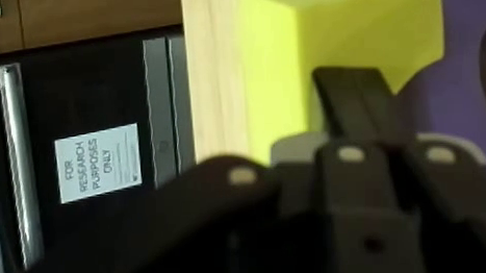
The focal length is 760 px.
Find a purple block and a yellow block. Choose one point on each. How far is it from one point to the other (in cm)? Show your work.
Purple block: at (443, 98), depth ~ 19.2 cm
Yellow block: at (355, 20), depth ~ 17.2 cm
Difference in the image plane ~ 3.2 cm
Depth difference = 19.2 - 17.2 = 2.0 cm
Distance = sqrt(difference in the image plane**2 + depth difference**2) = sqrt(3.2**2 + 2.0**2) = 3.8 cm
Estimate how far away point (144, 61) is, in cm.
264.7
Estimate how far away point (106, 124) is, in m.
2.584
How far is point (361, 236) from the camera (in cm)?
9.7
